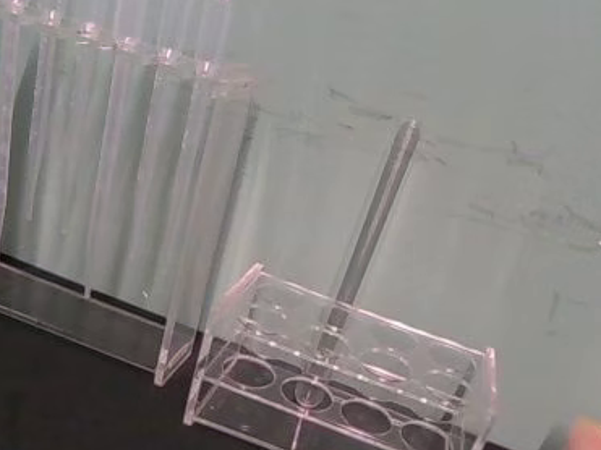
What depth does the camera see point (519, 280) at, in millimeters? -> 378
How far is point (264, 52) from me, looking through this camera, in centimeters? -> 38.4
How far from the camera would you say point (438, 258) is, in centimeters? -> 38.8
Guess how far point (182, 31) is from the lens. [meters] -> 0.343
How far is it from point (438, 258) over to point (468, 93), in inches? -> 3.9
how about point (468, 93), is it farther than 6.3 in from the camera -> yes
